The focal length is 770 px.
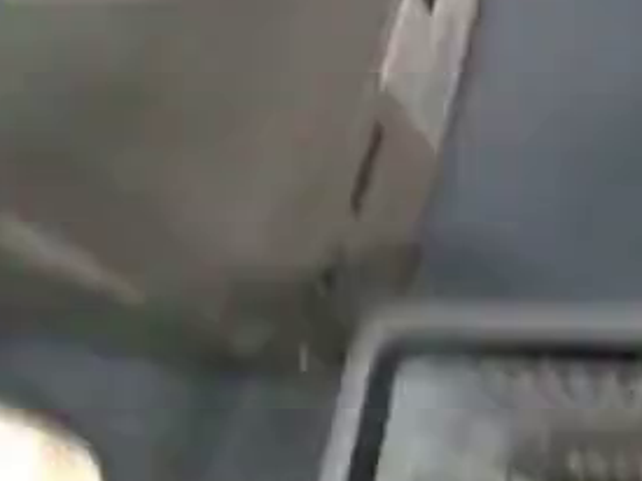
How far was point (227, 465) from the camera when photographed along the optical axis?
2.486 ft

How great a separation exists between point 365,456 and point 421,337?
69 mm

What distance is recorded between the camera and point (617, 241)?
0.619 meters

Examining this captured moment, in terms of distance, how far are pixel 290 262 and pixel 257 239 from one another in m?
0.040

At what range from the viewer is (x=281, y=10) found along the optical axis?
0.563 m

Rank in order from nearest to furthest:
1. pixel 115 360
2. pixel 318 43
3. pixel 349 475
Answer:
pixel 349 475 < pixel 318 43 < pixel 115 360

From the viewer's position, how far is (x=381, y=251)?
2.266 ft

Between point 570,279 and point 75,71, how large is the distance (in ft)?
1.327

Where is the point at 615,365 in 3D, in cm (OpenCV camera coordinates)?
(14.2, 6.0, 35.2)

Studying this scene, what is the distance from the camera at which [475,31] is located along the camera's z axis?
81.0cm

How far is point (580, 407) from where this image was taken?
403 mm

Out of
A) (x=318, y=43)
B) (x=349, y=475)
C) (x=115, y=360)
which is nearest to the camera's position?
(x=349, y=475)

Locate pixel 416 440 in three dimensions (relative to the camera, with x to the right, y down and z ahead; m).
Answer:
(0.055, 0.114, 0.429)

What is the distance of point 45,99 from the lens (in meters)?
0.424

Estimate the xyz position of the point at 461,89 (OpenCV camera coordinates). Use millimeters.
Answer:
(144, -152, 792)

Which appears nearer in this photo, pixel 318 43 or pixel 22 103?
pixel 22 103

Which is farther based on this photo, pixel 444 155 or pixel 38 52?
pixel 444 155

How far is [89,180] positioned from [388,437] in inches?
8.40

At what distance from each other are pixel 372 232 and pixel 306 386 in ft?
0.553

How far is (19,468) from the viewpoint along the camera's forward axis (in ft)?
2.239

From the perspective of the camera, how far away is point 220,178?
52.8cm

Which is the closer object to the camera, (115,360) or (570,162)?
(570,162)

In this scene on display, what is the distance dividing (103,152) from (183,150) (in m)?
0.058
